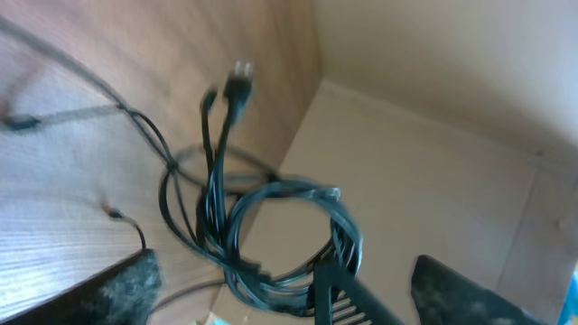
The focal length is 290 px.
How far does the spot at 439,277 lie from the point of view of this shot in mm? Answer: About 80 millimetres.
How far is the spot at 439,277 from the spot at 526,26 in mm? Answer: About 557 millimetres.
Estimate the depth separation of the spot at 432,85 relative to the spot at 76,176. [mm] Answer: About 421 millimetres.
Give me the depth of the spot at 116,196. [mm] Answer: About 337 millimetres.
